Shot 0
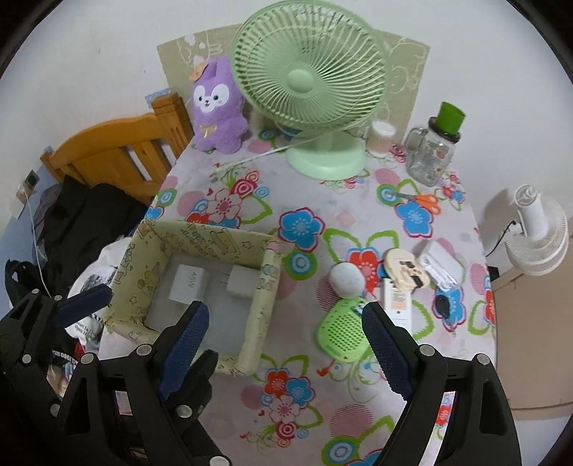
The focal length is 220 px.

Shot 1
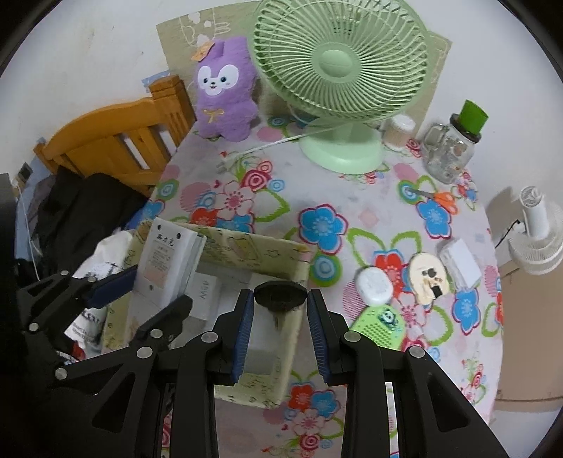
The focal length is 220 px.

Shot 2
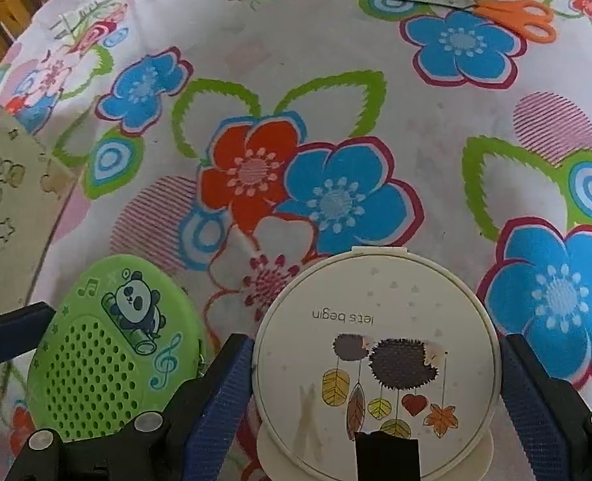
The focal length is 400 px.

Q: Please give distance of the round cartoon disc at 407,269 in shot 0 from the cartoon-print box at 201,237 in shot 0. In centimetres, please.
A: 29.2cm
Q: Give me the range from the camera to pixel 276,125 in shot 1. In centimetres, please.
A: 42.9cm
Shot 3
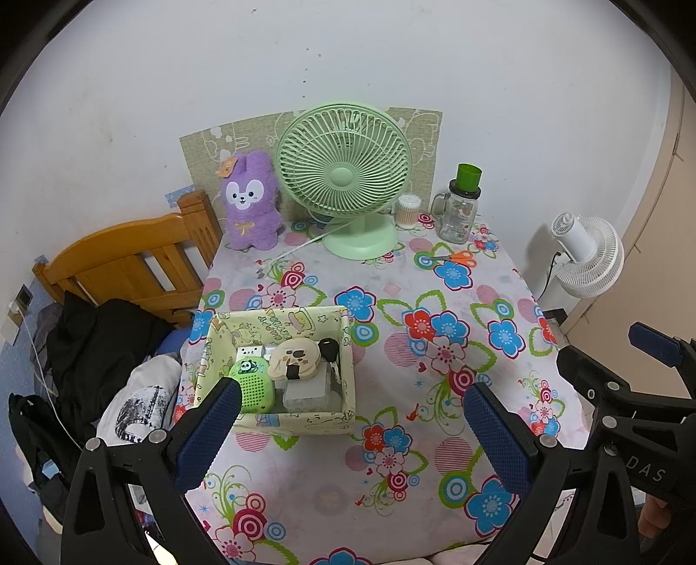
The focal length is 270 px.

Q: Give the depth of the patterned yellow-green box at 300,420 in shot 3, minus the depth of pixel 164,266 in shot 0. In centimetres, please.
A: -5.0cm
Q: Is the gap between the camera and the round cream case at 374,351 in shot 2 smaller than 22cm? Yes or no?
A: Yes
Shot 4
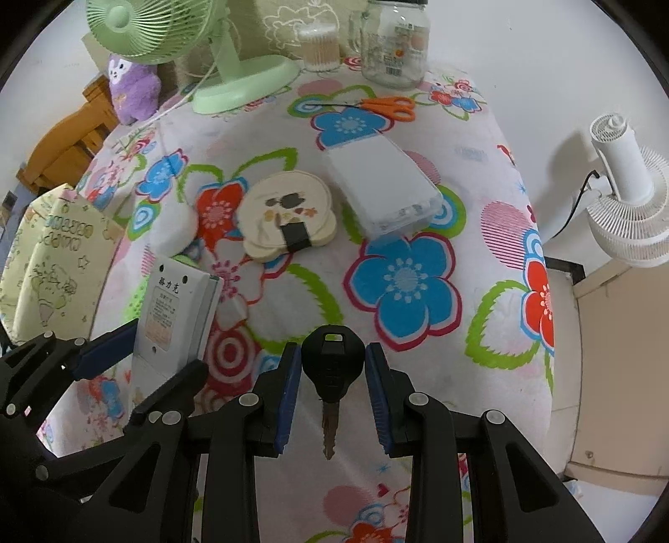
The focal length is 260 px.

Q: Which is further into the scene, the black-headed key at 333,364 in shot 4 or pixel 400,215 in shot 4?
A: Pixel 400,215 in shot 4
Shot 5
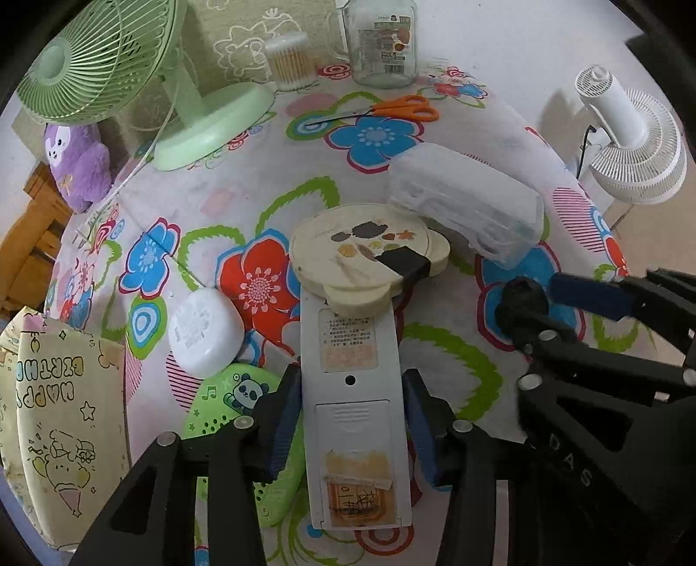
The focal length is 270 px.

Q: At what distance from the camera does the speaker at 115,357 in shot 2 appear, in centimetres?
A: 13.0cm
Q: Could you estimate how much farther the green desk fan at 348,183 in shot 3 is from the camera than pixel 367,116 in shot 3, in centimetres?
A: 7.5cm
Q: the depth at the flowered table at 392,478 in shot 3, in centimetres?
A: 29.9cm
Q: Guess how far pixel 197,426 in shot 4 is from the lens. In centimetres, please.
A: 6.6cm
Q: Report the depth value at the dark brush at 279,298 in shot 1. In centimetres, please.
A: 12.2cm
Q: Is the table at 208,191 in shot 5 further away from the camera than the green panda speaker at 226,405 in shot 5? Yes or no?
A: Yes
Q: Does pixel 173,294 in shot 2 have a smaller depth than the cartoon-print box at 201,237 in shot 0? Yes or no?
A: Yes
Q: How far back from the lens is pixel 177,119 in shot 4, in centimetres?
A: 28.2cm
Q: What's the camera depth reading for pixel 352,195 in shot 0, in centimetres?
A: 38.8cm
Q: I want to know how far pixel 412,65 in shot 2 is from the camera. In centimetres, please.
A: 21.7cm
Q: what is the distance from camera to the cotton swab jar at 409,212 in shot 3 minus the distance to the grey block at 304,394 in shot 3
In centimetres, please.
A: 27.8cm
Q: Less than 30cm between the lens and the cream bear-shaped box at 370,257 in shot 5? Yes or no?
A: Yes
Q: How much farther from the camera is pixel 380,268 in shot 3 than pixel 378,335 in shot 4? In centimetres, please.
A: 38.7cm
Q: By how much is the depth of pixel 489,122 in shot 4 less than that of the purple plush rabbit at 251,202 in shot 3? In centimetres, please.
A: 28.8cm
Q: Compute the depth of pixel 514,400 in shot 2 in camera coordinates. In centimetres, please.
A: 8.9cm
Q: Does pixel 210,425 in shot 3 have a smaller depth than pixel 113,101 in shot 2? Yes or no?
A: Yes
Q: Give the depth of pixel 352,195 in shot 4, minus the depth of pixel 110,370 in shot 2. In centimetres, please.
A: 2.9cm
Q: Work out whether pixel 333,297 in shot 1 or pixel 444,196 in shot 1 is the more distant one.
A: Pixel 444,196 in shot 1
